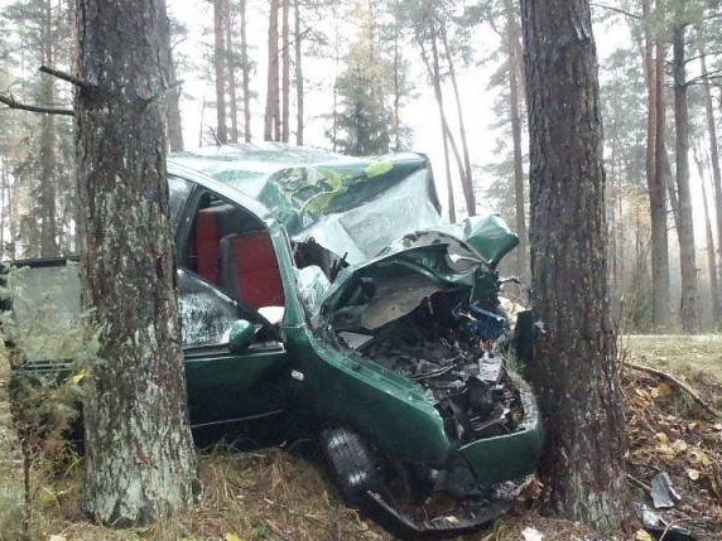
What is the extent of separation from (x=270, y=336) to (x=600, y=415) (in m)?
2.11

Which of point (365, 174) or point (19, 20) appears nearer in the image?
point (365, 174)

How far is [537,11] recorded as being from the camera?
4.01 m

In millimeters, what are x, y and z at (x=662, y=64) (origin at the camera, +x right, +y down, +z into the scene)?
(6227, -4253, 12746)

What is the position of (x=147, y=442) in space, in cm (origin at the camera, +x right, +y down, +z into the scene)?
(-110, 89, 333)

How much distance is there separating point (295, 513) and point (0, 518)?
1473mm

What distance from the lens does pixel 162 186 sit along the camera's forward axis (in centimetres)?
349

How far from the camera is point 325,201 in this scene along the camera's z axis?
15.6ft

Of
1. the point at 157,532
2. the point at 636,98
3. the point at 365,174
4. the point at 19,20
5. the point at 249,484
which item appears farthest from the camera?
the point at 636,98

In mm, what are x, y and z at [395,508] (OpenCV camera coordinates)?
(201, 1362, 3592)

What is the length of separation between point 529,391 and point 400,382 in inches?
35.8

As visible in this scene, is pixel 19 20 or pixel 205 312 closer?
pixel 205 312

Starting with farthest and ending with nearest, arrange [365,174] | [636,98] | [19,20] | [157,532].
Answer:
[636,98] > [19,20] > [365,174] > [157,532]

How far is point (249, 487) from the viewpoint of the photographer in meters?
3.84

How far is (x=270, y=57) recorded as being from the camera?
533 inches

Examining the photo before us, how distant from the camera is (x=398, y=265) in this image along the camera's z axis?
392 centimetres

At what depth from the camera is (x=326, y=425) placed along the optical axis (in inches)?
156

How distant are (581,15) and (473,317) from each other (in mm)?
2185

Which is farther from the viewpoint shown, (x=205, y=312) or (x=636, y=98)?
(x=636, y=98)

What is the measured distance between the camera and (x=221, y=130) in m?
17.9

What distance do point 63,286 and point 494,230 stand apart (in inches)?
110

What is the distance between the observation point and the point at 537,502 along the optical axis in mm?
3929

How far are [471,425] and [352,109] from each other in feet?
49.4
